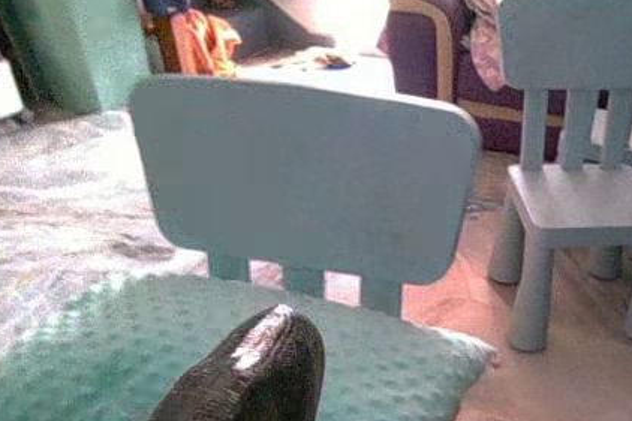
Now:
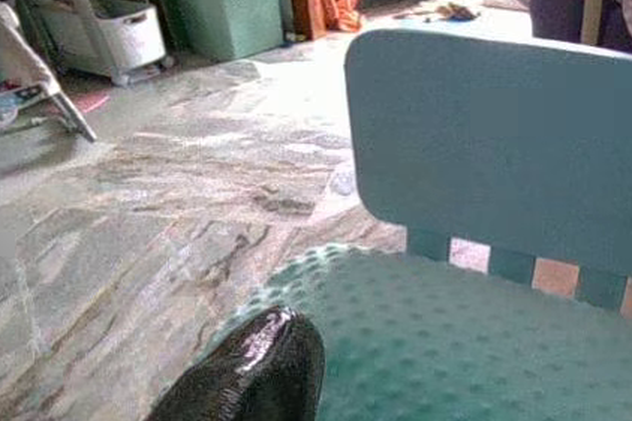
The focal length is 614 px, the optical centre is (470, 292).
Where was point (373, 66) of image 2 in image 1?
[155, 110]
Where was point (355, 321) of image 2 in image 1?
[131, 333]
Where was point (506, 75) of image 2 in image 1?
[270, 112]
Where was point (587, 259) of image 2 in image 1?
[362, 270]
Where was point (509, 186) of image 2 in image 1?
[288, 209]
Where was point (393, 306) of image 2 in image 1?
[169, 319]
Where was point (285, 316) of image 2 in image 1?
on the gripper
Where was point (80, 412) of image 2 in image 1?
out of view
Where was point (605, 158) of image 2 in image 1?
[362, 179]
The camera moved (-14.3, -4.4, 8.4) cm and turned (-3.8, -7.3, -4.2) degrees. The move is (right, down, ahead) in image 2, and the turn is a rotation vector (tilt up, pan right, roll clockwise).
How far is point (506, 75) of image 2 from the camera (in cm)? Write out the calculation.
Same point in image 1: (270, 112)
Lens distortion: small
With the camera's turn undone = (270, 112) rotated by (3.8, 7.3, 4.2) degrees = (365, 62)
Disparity in x = 365 - 506 = -141 px
Pixels from centre = 365 - 470 = -105 px
Depth = (focal length × move right - pixels from centre × move ahead) / disparity = (614 × (-14.3) - (-105) × 8.4) / (-141) = (-8780.2 - (-882)) / (-141) = -7898.2 / (-141) = 56.0 cm
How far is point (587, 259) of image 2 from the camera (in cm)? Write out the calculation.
Same point in image 1: (362, 270)
Lens distortion: small
With the camera's turn undone = (362, 270) rotated by (3.8, 7.3, 4.2) degrees = (444, 225)
Disparity in x = 444 - 587 = -143 px
Pixels from centre = 444 - 470 = -26 px
Depth = (focal length × move right - pixels from centre × move ahead) / disparity = (614 × (-14.3) - (-26) × 8.4) / (-143) = (-8780.2 - (-218.4)) / (-143) = -8561.8 / (-143) = 59.9 cm
